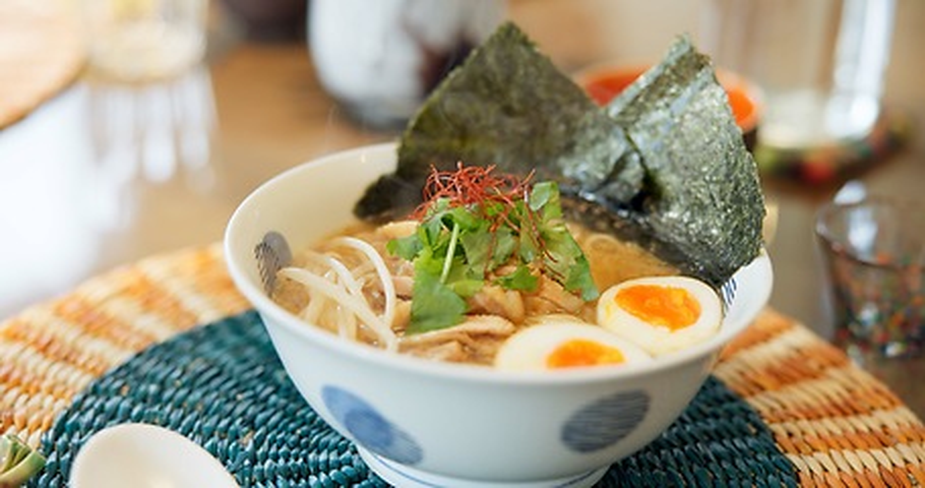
Query: Depth ordering question: the bowl rim in front of the green sprout garnish at pixel 486,242 relative to the camera?
Result: Yes
Query: Estimate the camera's range to point 125,291. [centimetres] Answer in a sentence.
Result: I'd say 77.1 centimeters.
Query: How far from the camera would you say the soft boiled egg half at pixel 566,348 is (centimetres)? Answer in a sentence.
Result: The camera is 61.8 centimeters from the soft boiled egg half at pixel 566,348.
Query: What's the as-the-crow-flies distance from the bowl rim at pixel 446,367 to the soft boiled egg half at pixel 566,348 (centimetres)? Tell me briefly.
Result: Just about 6.8 centimeters.
Query: Report the depth value at point 490,257. [centimetres] Tell me briefly.
Result: 65.9 centimeters from the camera.
